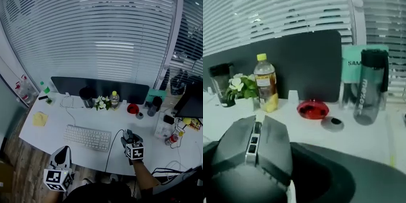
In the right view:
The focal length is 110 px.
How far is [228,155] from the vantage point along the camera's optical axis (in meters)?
0.066

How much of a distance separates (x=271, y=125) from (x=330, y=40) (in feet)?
1.005

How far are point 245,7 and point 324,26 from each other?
351 mm

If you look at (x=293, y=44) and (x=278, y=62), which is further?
(x=278, y=62)

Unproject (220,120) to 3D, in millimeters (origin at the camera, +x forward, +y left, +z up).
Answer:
(310, 290, -81)

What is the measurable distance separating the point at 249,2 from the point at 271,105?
1.499 feet

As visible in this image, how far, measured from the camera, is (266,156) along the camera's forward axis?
0.079m

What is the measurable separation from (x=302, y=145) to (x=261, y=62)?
291mm

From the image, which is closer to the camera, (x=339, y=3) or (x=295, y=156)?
(x=295, y=156)

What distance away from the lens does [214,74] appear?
0.988 feet

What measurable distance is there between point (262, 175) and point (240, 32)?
544mm

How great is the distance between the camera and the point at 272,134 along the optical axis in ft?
0.332

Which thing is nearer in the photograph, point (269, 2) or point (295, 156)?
point (295, 156)

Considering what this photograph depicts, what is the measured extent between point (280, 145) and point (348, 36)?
1.309ft

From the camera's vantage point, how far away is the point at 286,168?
0.078 m

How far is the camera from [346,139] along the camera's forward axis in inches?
11.16

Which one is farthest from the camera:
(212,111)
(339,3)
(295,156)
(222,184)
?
(212,111)

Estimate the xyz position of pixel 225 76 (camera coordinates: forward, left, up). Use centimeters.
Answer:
(33.3, 30.0, 9.4)

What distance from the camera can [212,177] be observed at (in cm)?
5.9

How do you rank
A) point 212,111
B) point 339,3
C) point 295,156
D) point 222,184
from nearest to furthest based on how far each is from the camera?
1. point 222,184
2. point 295,156
3. point 339,3
4. point 212,111

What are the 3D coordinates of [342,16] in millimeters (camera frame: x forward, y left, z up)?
(322, -153, 270)

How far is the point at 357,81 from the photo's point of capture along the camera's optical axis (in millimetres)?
351

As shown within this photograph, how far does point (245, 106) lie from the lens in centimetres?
34.9
